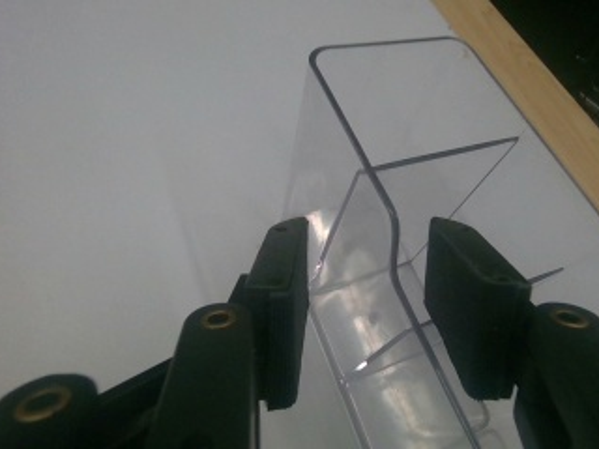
> Say whether the spot at pixel (92, 309) sits closer to the lens than the spot at pixel (270, 201) does. (yes/no)
Yes
> Which is the far one, the spot at pixel (206, 403) or the spot at pixel (115, 244)? Reply in plain English.
It's the spot at pixel (115, 244).
> Is distance camera to the spot at pixel (525, 290) smaller than 0.031 m? (yes/no)
No
> What is the depth value of the spot at pixel (321, 425)? Reply in plain English.
Its depth is about 0.165 m.
> Distance, the spot at pixel (216, 36) to the spot at pixel (270, 201)? Reply in plain English.
~0.132 m
> Find the distance between the spot at pixel (216, 36) and the camera. Reply in plain English.
It's about 0.273 m away.
